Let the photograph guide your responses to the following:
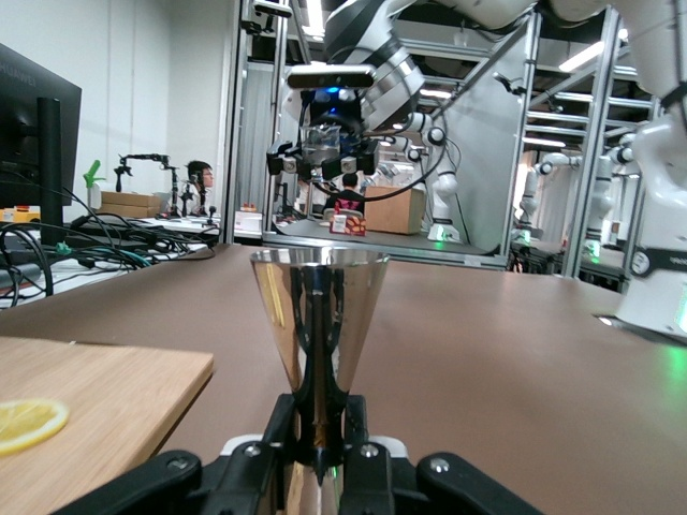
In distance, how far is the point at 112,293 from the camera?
64.0 centimetres

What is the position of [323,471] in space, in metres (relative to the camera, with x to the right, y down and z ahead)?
(-0.007, 0.064, 0.126)

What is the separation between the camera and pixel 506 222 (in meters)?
2.034

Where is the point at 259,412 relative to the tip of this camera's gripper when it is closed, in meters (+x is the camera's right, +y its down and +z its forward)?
(-0.060, 0.058, 0.166)

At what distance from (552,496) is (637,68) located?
2.271ft

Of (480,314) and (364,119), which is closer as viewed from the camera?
(364,119)

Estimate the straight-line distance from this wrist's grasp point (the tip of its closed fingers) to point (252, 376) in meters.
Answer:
0.250

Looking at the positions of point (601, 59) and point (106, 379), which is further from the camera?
point (601, 59)

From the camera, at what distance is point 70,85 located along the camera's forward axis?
3.493ft

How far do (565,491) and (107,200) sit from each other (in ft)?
8.691

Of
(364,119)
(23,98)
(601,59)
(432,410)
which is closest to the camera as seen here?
(432,410)

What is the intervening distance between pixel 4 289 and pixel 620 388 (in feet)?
2.633

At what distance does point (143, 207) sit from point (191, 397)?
241.2 centimetres

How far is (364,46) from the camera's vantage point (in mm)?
553

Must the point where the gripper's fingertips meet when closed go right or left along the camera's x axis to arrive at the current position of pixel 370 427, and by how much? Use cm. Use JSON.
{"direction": "right", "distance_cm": 2.9}

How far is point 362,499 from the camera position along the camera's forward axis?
0.090 metres

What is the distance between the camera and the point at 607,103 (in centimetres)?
131.8

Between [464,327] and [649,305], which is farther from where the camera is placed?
[649,305]

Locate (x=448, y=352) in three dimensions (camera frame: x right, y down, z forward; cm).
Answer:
(12.7, 11.4, 52.3)

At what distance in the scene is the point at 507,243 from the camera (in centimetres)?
203.5

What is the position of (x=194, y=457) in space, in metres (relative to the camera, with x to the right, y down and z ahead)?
(-0.042, 0.054, 0.114)

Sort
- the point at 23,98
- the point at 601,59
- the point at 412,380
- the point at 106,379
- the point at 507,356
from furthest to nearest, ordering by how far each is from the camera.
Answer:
the point at 601,59, the point at 23,98, the point at 507,356, the point at 412,380, the point at 106,379

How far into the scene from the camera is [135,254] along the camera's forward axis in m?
0.916

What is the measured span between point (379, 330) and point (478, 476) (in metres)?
0.481

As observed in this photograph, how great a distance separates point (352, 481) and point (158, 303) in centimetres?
58.7

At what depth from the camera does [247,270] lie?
37.87 inches

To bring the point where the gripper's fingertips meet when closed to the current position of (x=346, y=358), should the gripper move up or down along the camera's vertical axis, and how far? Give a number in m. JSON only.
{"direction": "up", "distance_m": 0.033}
